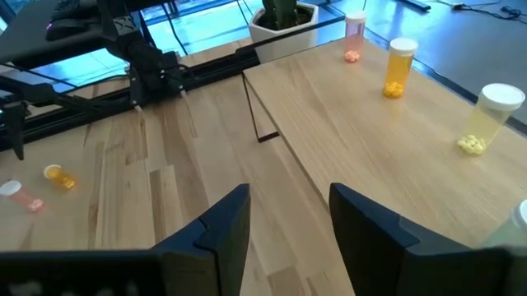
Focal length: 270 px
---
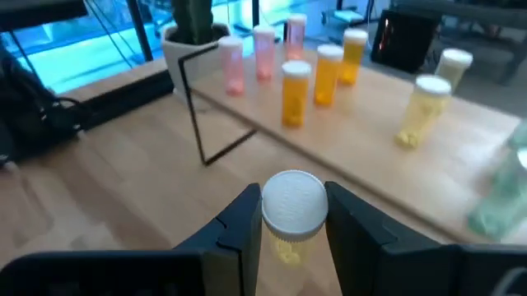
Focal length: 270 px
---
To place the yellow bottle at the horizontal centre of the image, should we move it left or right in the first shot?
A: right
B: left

B: left

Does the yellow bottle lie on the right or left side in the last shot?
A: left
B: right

B: right

